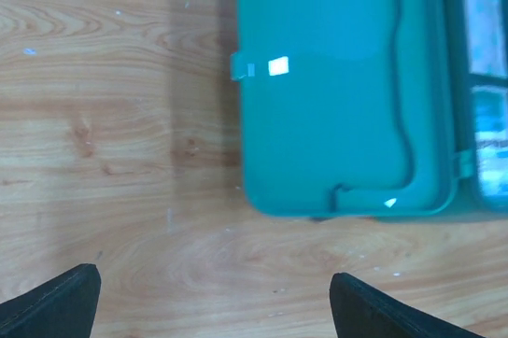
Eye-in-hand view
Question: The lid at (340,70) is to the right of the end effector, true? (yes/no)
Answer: yes

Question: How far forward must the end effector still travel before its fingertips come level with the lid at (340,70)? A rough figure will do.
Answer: 8 inches

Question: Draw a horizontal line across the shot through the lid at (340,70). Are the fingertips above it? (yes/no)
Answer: no

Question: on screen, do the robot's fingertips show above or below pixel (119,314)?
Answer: above

